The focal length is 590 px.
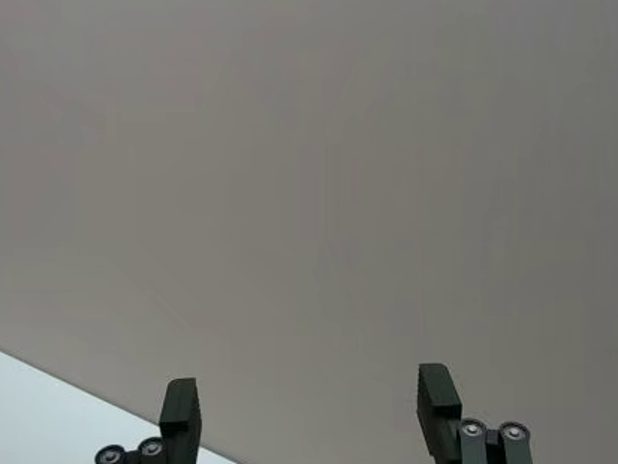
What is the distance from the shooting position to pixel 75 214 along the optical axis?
541mm

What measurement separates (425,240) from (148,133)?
9.68 inches

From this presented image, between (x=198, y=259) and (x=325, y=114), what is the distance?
0.163 m

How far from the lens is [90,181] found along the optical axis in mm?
523

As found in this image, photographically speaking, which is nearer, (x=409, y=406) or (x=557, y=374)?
(x=557, y=374)

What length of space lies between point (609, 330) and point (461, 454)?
0.751 feet

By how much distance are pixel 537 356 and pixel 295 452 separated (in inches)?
7.96

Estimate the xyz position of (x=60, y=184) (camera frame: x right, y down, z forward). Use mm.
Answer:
(-234, -44, 546)

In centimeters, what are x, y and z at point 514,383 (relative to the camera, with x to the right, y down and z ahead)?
(12.3, 9.1, 35.8)

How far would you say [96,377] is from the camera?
56.0cm

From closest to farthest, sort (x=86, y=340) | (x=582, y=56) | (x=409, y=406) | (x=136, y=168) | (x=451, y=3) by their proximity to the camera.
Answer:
(x=582, y=56) < (x=451, y=3) < (x=409, y=406) < (x=136, y=168) < (x=86, y=340)

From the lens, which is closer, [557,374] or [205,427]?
[557,374]

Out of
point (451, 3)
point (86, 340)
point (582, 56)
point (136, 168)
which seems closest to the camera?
point (582, 56)

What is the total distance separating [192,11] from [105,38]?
98 mm

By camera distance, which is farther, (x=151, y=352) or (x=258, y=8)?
(x=151, y=352)

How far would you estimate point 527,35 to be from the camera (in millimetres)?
322

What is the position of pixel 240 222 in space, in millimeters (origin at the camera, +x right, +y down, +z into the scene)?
(-52, -8, 445)

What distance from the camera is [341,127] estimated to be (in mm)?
388

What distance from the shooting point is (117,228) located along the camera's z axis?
1.691 ft

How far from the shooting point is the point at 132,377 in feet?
1.754

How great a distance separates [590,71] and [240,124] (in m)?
0.232

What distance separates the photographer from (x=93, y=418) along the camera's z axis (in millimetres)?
523

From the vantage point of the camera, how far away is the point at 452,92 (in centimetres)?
34.8
